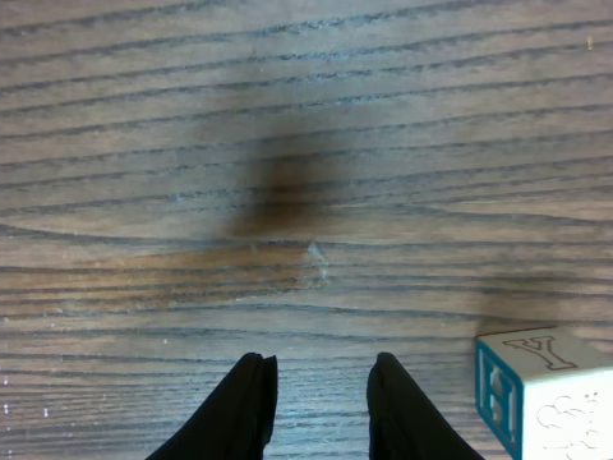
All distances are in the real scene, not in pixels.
The straight-line distance between the point at 376,284 and the point at 31,248 is 111 millimetres.
The z-distance from the camera to the point at 330,343 is 141 millimetres.
The real-world distance between the point at 330,343 and the point at 111,359 is approximately 74 millimetres.
